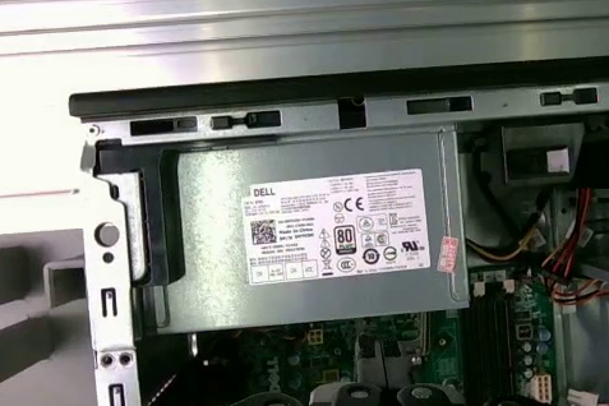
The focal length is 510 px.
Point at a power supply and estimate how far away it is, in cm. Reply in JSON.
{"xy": [324, 227], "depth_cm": 21.6}
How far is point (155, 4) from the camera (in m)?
0.37
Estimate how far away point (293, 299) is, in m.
0.22
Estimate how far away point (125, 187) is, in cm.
19.9
